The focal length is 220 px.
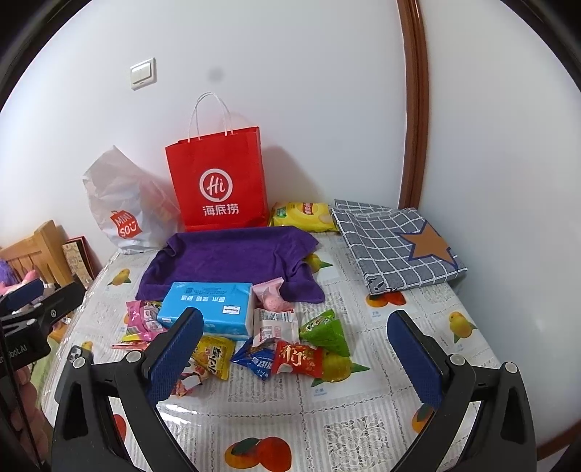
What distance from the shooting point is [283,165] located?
0.608 meters

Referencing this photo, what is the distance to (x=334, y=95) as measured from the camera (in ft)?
1.667

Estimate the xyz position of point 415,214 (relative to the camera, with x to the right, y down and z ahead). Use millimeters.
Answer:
(349, -96, 581)

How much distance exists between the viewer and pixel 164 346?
7.0 centimetres

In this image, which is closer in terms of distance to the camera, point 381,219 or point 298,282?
point 298,282

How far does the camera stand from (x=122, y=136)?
0.472 meters

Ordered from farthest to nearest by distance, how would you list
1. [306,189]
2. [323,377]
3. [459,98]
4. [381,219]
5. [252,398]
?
[306,189] > [381,219] > [459,98] > [323,377] > [252,398]

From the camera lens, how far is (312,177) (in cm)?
63.6

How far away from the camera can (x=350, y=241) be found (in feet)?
1.550

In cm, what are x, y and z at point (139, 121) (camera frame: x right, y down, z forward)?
(-45.8, -37.0, 46.3)

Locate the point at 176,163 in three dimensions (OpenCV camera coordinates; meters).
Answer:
(-0.279, -0.196, 0.447)

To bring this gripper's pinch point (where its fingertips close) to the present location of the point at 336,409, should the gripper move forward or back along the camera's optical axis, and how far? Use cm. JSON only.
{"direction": "forward", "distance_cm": 10.0}

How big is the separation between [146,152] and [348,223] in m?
0.618

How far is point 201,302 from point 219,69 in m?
0.572

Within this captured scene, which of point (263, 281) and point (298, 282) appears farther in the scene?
point (263, 281)

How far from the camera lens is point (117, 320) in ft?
1.118

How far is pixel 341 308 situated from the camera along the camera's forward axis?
14.86 inches

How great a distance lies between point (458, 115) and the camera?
0.365 metres

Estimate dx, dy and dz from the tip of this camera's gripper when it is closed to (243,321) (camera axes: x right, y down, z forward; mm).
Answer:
(-75, 68, 170)

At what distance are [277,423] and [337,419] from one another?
7.7 centimetres

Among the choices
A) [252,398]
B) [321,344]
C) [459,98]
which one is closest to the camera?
[252,398]

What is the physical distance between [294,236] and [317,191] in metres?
0.211

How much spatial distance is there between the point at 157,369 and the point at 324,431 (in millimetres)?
251

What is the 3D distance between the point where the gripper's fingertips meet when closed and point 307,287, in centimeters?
26.9

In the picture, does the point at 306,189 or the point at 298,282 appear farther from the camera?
the point at 306,189

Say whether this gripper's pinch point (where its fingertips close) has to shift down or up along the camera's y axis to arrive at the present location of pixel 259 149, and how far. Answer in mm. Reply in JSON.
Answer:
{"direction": "up", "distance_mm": 249}

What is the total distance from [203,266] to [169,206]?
0.219 metres
